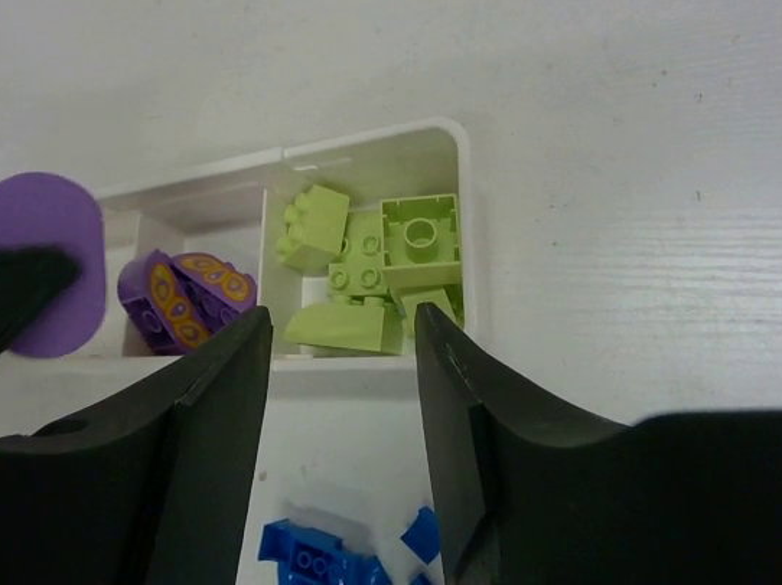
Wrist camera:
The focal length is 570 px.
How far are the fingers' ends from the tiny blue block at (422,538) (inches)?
5.7 in.
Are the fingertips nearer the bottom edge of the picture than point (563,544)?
No.
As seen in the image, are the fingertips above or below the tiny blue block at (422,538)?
Above.
